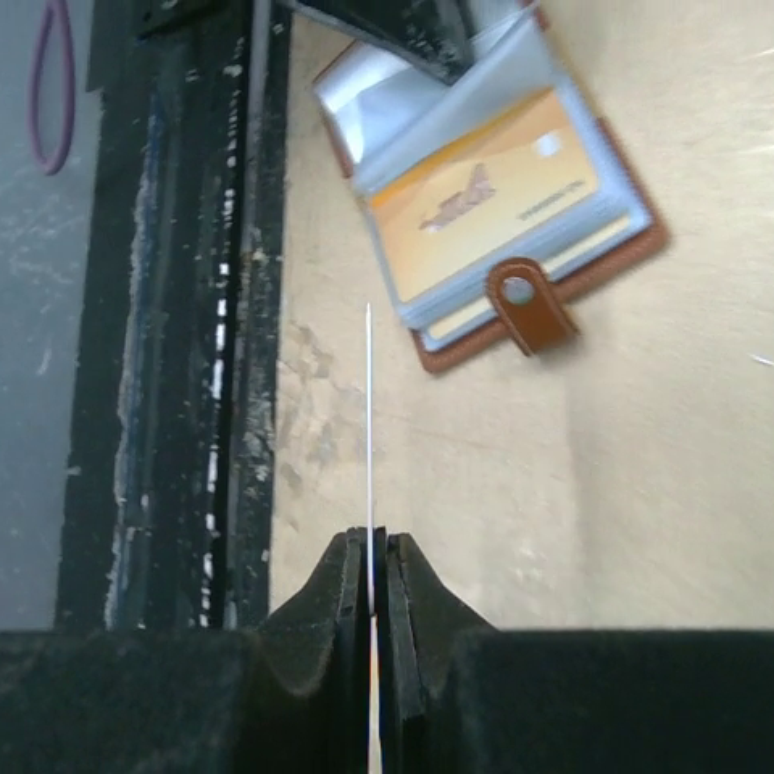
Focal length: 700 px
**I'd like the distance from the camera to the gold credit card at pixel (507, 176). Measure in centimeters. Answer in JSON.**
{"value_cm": 26.2}

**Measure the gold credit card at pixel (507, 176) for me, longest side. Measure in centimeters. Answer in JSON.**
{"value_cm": 8.6}

